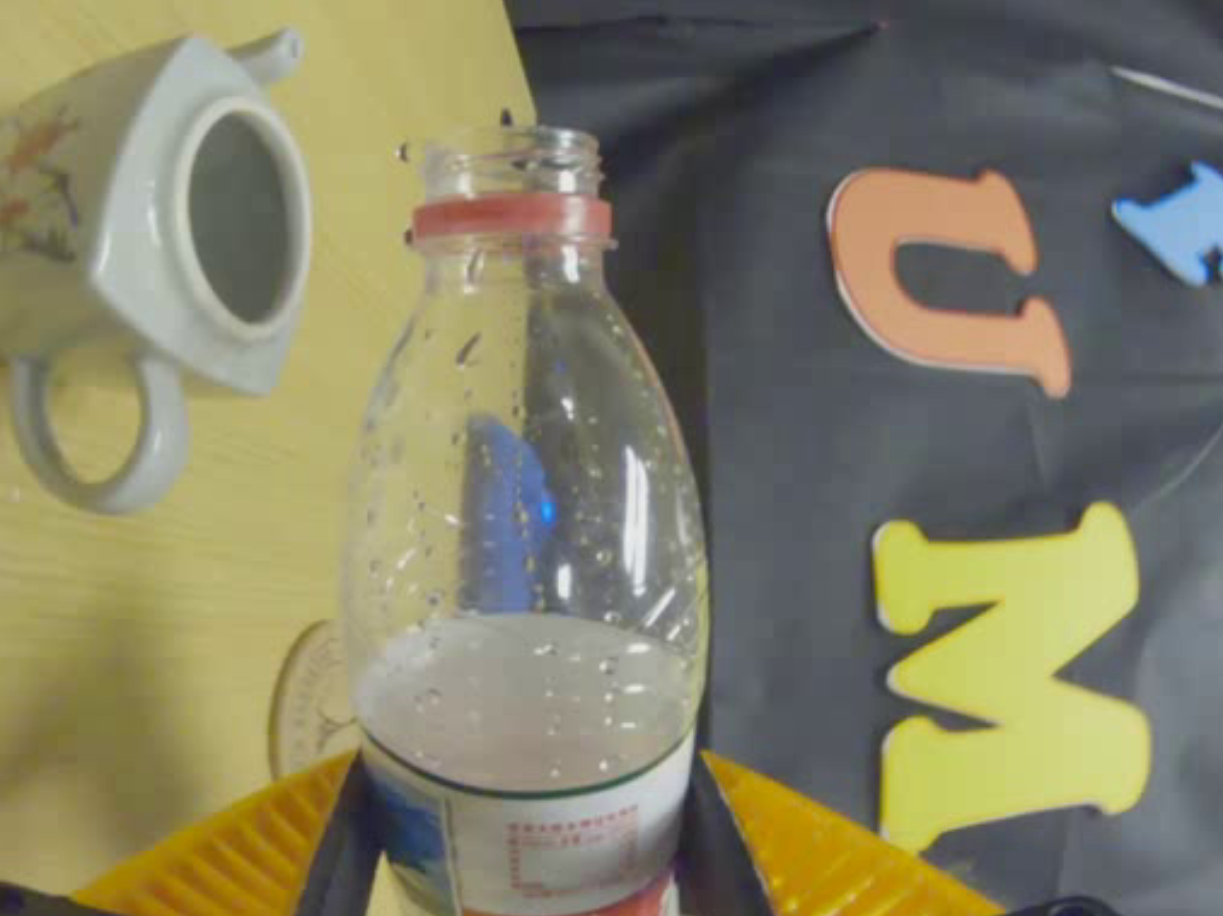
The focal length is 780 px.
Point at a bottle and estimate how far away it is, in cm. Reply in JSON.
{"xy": [525, 615], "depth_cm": 10.3}
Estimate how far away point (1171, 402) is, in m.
0.723
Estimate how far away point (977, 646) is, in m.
0.609
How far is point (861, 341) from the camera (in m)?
0.761
